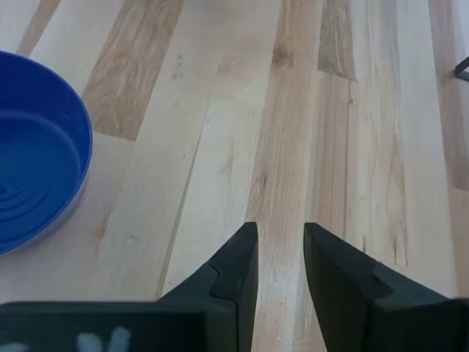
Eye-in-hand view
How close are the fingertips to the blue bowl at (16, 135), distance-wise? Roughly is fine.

19cm

